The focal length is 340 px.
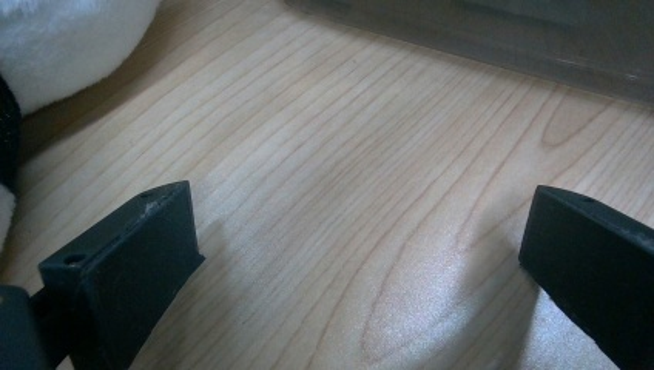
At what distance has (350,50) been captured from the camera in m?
0.129

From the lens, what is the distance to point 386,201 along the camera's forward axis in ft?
0.337

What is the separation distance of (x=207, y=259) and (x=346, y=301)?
0.041 meters

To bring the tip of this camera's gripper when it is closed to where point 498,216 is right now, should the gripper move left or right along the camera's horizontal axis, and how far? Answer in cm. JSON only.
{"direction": "right", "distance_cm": 4.2}

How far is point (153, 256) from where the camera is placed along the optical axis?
69mm

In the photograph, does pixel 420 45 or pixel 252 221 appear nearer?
pixel 252 221

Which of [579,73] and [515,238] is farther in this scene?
[579,73]

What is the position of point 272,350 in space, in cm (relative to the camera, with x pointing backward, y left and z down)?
(-8.5, 1.4, 4.2)

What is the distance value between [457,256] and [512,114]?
5.7cm

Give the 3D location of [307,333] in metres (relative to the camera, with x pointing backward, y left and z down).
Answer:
(-0.087, 0.005, 0.039)

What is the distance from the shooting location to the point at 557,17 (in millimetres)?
131

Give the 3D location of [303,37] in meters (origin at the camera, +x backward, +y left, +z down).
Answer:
(-0.132, 0.010, -0.058)

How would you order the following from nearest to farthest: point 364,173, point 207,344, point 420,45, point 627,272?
point 627,272 < point 207,344 < point 364,173 < point 420,45

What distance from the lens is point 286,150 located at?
4.34 inches

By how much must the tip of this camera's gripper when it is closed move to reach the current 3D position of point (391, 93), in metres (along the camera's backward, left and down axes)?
(-0.009, -0.013, -0.035)

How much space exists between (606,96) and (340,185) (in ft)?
0.337

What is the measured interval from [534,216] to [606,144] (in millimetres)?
58

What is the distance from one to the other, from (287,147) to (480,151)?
0.208ft

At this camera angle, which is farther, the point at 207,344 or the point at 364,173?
the point at 364,173

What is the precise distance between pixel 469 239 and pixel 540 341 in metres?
0.030

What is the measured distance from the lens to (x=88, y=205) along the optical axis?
102mm

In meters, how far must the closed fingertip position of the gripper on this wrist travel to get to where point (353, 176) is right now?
0.007

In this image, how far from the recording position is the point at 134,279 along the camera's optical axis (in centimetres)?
6.4

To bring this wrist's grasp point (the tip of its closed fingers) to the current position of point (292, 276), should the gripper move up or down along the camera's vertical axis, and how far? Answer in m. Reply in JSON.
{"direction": "down", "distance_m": 0.023}

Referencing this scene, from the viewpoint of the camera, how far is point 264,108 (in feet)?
0.385

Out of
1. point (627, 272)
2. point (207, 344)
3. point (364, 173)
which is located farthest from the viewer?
point (364, 173)

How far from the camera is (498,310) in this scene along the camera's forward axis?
8.9 cm
